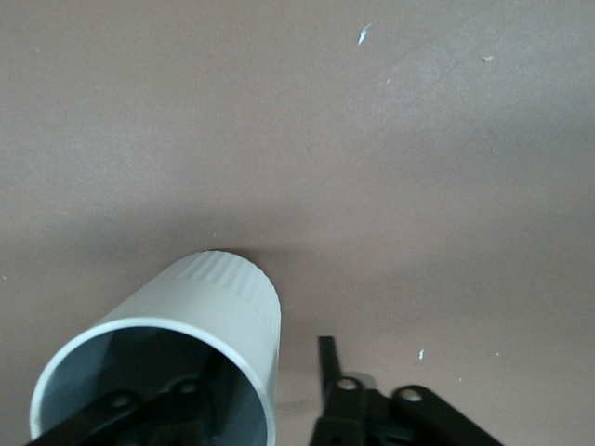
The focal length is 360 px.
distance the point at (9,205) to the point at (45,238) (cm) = 2.5
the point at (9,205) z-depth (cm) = 19.3
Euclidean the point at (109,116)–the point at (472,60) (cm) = 18.7
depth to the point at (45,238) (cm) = 19.6
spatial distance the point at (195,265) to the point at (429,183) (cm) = 12.7
